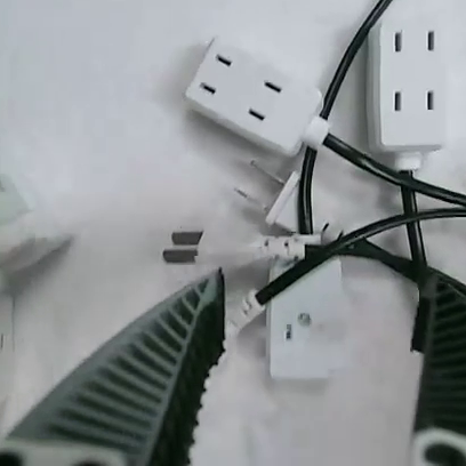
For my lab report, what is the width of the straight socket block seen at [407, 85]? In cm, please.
2.7 centimetres.
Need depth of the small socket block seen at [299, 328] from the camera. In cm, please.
19.4 centimetres.
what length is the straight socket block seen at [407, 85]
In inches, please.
1.8 inches.
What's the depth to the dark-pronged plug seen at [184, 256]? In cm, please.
20.6 centimetres.
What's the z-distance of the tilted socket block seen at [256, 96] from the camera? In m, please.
0.185 metres.
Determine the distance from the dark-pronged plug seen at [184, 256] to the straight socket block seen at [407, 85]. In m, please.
0.107 metres.
